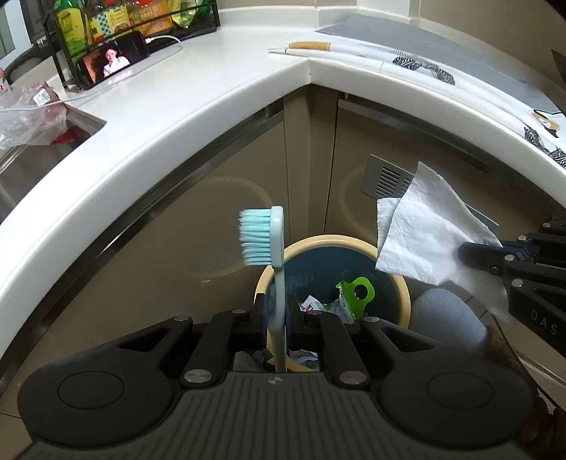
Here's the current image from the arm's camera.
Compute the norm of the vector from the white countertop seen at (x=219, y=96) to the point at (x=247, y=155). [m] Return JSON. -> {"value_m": 0.099}
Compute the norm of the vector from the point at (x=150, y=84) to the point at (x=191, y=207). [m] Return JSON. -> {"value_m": 0.210}
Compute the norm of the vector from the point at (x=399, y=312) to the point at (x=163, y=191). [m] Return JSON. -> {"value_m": 0.440}
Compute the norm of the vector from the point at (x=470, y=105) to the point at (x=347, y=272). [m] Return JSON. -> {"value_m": 0.445}
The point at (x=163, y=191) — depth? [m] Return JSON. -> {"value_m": 0.243}
